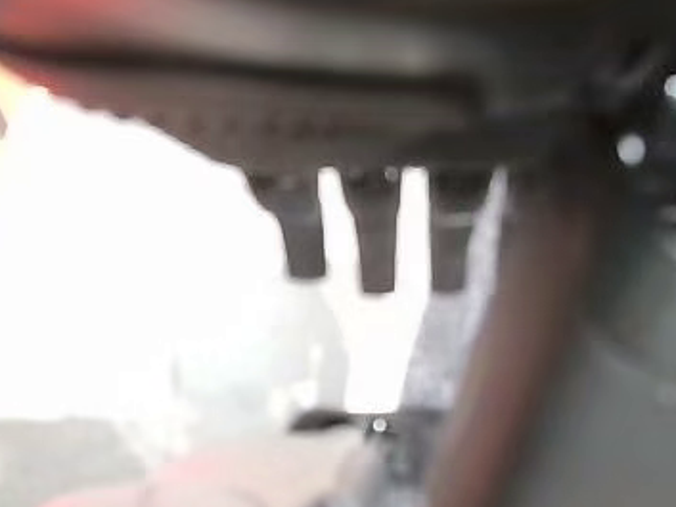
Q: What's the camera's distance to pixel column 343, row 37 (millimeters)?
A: 51 millimeters.
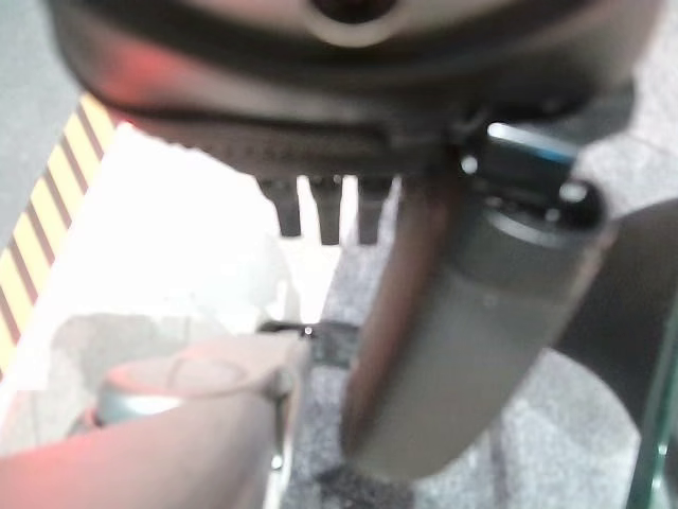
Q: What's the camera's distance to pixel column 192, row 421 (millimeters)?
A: 121 millimeters.
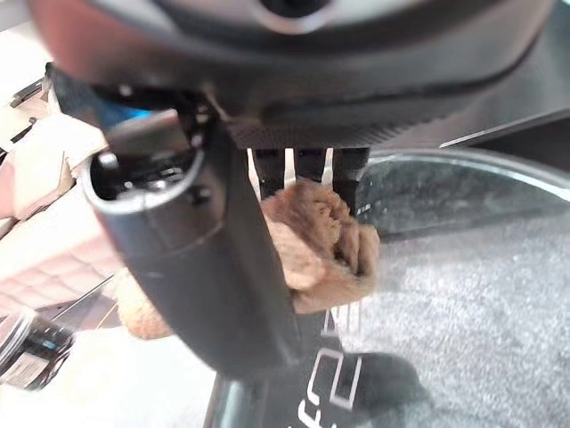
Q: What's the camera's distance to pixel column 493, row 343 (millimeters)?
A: 108 millimeters.
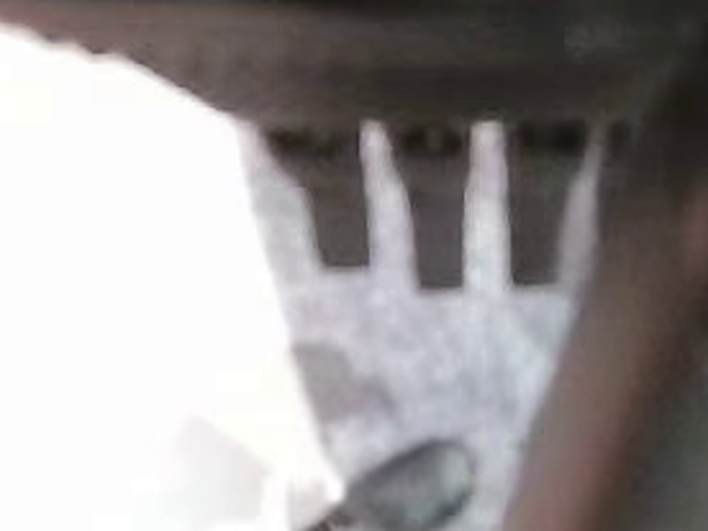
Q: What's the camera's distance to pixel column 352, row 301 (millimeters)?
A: 671 millimeters.
